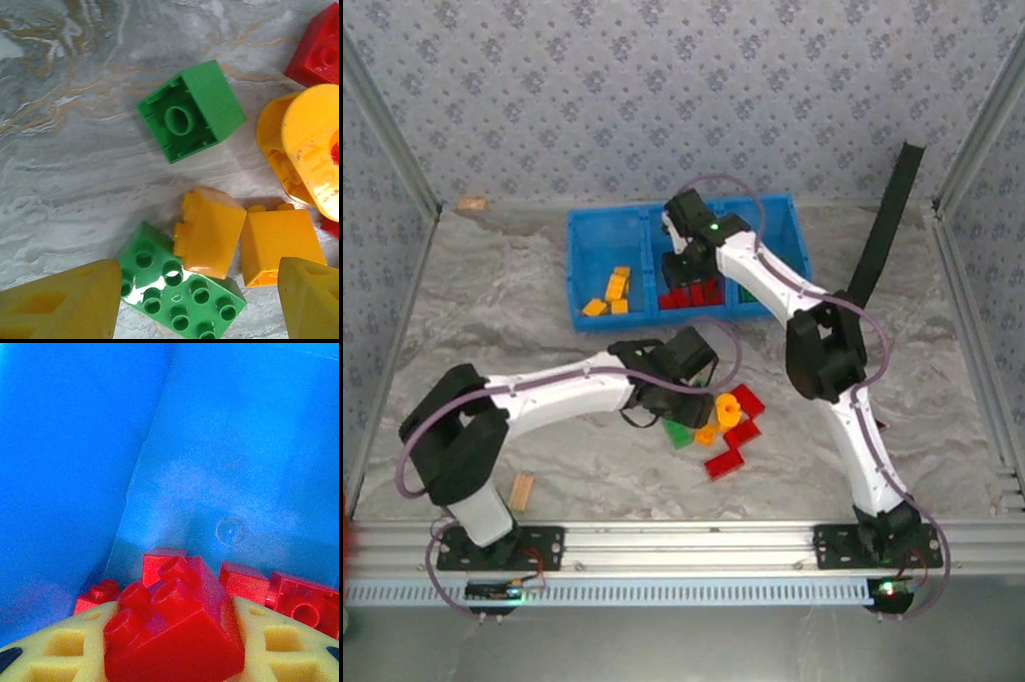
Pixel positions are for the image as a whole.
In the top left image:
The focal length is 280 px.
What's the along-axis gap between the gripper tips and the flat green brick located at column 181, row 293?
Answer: about 2 centimeters
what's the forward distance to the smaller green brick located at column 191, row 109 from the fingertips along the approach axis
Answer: about 4 centimeters
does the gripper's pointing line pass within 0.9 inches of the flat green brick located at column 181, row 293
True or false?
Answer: false
